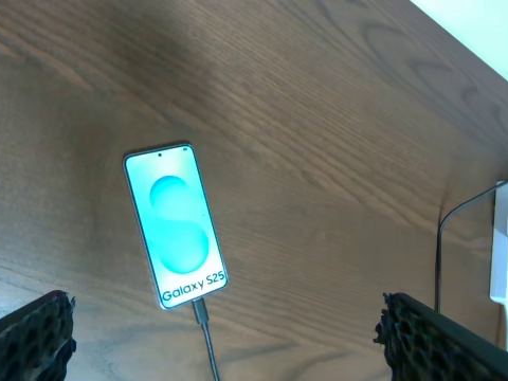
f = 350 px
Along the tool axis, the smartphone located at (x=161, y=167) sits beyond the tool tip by 22.8 cm.
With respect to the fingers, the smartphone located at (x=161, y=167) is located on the left.
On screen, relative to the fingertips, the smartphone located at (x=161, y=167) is higher.
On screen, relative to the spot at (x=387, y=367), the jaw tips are higher.
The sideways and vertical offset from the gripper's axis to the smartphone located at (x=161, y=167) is 6.0 cm left and 5.0 cm down.
